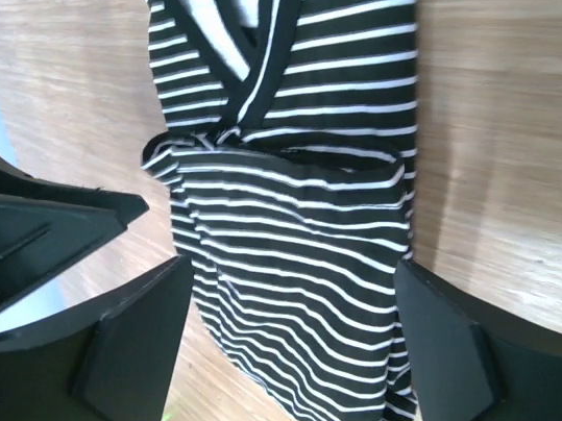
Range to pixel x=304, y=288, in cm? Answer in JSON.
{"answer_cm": 20.7}
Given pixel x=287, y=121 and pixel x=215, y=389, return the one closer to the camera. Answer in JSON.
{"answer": "pixel x=287, y=121"}
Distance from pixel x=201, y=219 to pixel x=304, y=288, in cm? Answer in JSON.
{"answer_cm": 7.7}
